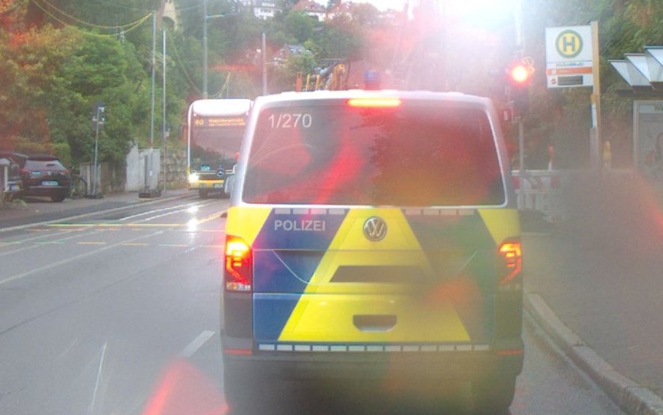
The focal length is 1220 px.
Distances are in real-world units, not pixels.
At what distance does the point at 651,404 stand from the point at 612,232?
11.7m

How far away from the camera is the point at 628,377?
330 inches

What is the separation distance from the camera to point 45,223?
27.2 metres

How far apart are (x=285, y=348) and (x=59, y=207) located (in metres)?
27.5

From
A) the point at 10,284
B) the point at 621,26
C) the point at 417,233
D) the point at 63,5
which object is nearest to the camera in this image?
the point at 417,233

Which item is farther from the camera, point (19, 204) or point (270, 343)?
point (19, 204)

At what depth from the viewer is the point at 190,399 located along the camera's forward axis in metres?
7.94

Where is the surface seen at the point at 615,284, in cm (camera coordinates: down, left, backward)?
(85, -329, -1412)

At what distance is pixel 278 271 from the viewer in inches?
277

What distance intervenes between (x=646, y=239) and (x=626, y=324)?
10.3 m

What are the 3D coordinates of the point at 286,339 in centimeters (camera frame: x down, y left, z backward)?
(72, 26, -702)

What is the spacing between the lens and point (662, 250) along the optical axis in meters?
18.1

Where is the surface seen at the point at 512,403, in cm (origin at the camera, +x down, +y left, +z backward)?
(106, -103, -696)

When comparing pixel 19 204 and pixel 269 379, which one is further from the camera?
pixel 19 204

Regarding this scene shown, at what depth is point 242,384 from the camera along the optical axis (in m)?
7.04

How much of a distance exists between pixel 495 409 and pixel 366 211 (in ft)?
5.10

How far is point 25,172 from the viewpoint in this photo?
3617 cm

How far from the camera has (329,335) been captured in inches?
275

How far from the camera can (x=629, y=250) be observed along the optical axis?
1826 cm

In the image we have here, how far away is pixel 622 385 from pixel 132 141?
3950 centimetres

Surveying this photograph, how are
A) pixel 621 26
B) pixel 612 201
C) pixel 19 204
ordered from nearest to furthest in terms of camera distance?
1. pixel 612 201
2. pixel 621 26
3. pixel 19 204

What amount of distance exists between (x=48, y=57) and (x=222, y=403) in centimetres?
2426

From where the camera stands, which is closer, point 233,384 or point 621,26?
point 233,384
